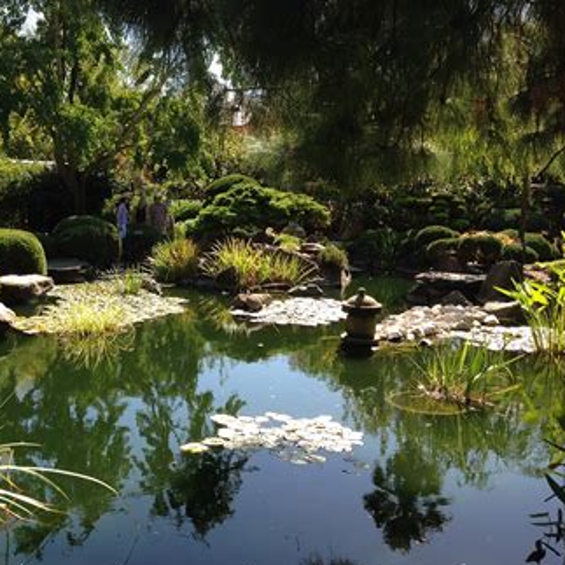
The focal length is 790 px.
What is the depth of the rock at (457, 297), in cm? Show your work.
Endpoints: (441, 300), (470, 302)
Real span: about 39.5 cm
Apparent span = sqrt((470 - 441)^2 + (302 - 300)^2) = 29 px
Distance from the camera = focal length * real span / apparent span = 790 * 39.5 / 29 = 1076.0 cm
